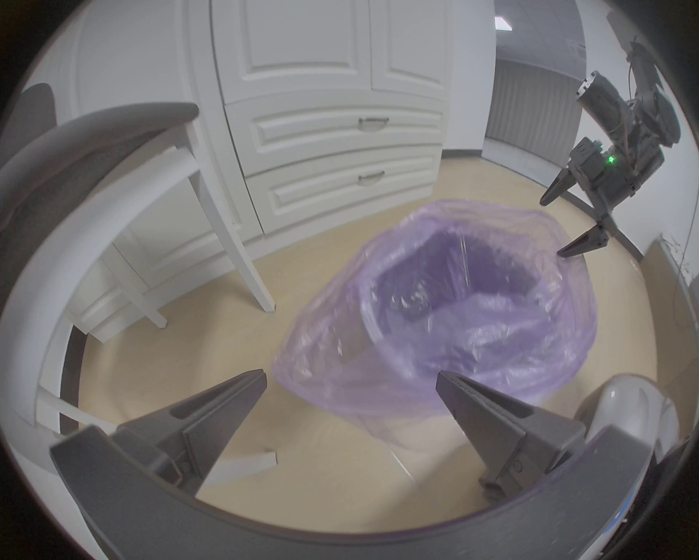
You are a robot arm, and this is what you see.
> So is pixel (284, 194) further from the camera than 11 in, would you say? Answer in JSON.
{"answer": true}
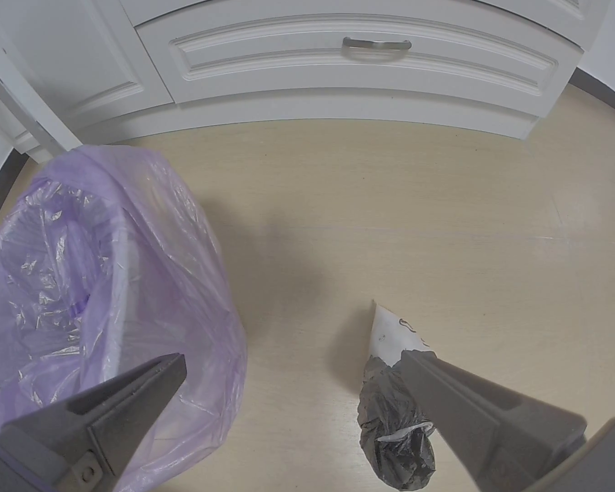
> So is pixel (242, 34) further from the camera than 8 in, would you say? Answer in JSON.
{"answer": true}
